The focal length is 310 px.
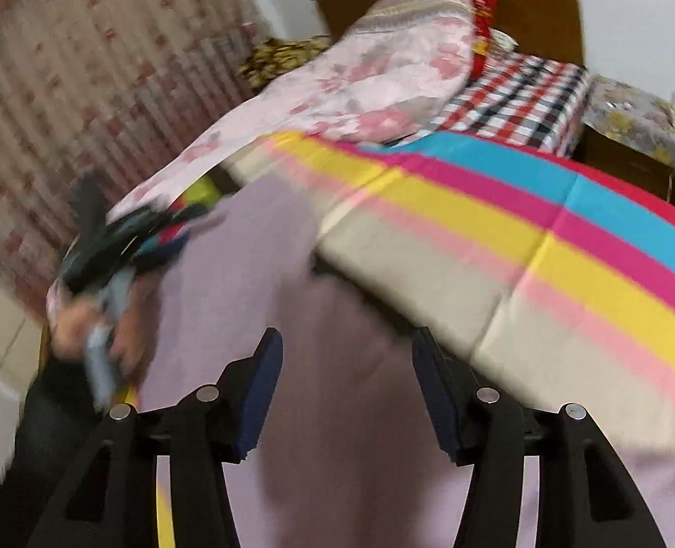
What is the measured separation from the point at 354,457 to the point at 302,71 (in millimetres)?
1350

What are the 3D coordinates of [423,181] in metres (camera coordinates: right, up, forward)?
(0.089, 0.096, 0.302)

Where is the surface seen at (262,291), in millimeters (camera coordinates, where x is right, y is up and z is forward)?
(-66, -16, 268)

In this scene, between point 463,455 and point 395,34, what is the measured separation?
1184 mm

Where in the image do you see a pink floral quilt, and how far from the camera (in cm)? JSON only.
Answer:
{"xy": [370, 80], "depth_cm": 78.0}

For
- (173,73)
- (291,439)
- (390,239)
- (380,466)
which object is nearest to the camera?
(380,466)

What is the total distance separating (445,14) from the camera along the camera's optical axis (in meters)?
0.680

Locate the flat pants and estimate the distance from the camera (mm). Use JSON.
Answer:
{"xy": [345, 329], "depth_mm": 225}

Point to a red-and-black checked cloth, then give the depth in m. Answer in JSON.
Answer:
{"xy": [520, 100], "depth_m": 0.673}

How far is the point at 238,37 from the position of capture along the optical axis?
153.2 cm

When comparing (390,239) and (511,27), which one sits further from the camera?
(511,27)

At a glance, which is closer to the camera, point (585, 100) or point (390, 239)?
point (390, 239)

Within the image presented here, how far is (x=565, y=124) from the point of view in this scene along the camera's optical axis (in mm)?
587

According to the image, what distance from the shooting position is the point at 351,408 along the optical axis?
0.601 feet

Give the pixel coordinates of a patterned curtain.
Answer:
[71,80]

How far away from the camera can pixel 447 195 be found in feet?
0.914

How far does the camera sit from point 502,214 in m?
0.242

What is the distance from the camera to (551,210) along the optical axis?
224 mm

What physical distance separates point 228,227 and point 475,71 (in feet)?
3.028

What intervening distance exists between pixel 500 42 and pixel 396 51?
469 millimetres

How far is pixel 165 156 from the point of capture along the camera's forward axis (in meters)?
1.586
